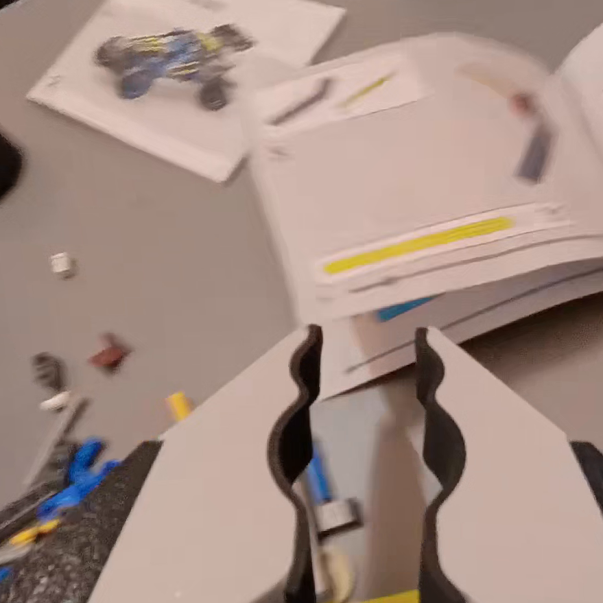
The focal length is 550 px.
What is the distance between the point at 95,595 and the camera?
0.068 meters

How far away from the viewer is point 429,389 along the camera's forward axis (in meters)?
0.121

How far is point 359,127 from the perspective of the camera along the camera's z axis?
7.55 inches

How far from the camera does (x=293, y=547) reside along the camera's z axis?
0.072 meters

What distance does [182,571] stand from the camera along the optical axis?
7.0 centimetres

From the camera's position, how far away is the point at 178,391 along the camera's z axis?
0.720ft

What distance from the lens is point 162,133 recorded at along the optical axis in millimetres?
286

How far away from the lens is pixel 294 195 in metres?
0.180
